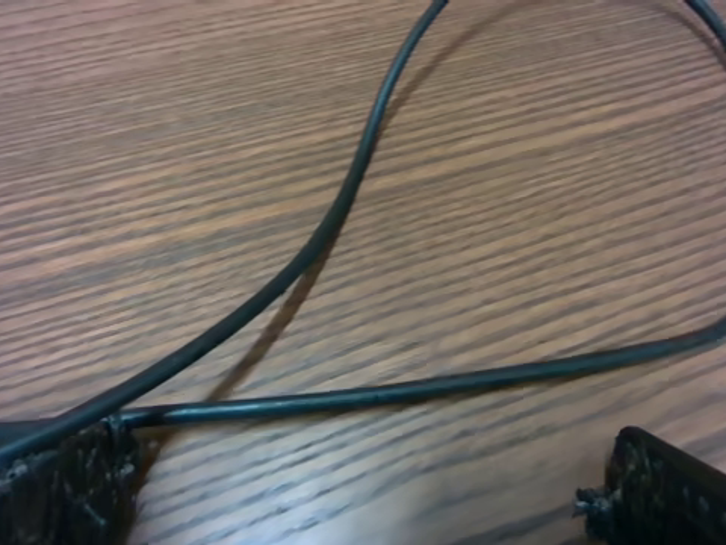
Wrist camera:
[request] please estimate depth for the surface at (590, 58)
Measure in centimetres.
[reply] 17.6 cm
[request] please estimate depth for the surface at (425, 191)
Measure in centimetres.
[reply] 14.1 cm
[request] please estimate depth for the surface at (687, 488)
Measure in centimetres.
[reply] 7.1 cm
[request] please estimate depth for the surface at (41, 521)
Measure in centimetres.
[reply] 7.1 cm
